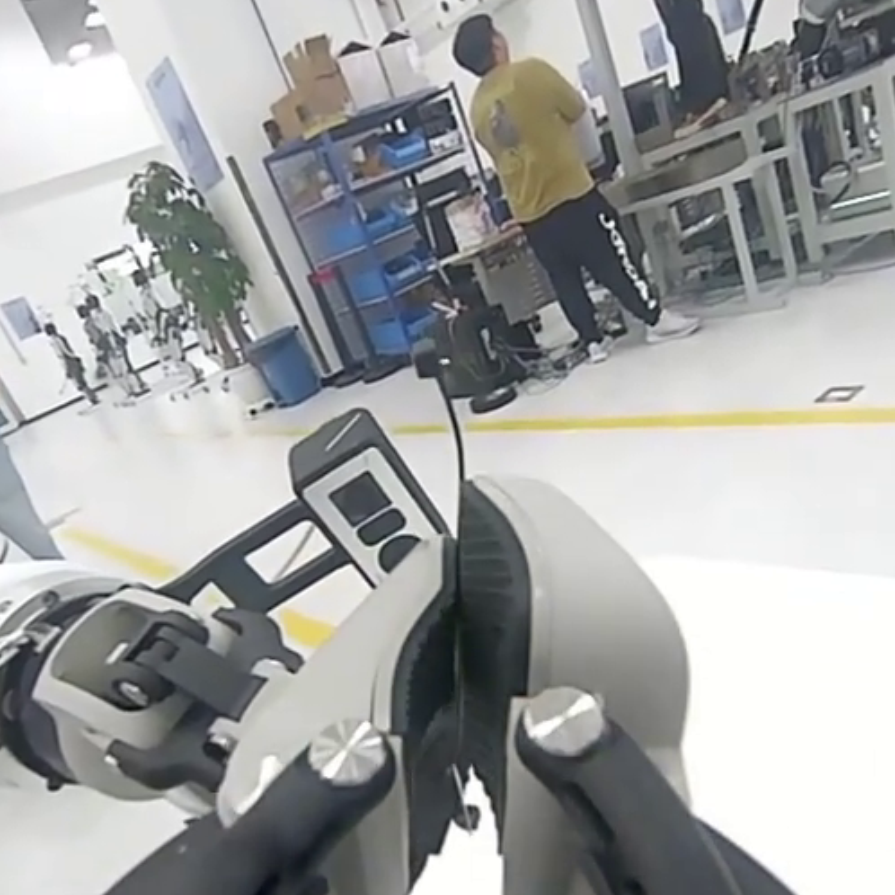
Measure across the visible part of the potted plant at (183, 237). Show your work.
Physical size ≈ 119.2 cm
Endpoints: (138, 172), (245, 326)
Size in pixels = √((245 - 138)² + (326 - 172)²) = 188 px
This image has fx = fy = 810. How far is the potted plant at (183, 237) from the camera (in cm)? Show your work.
Distance = focal length · physical size / size in pixels = 810 · 119.2 / 188 = 513.6 cm
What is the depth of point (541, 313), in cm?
435.3
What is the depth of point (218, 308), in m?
5.510
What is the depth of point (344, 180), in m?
4.856
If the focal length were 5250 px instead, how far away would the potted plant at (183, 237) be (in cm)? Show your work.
Distance = focal length · physical size / size in pixels = 5250 · 119.2 / 188 = 3328.7 cm
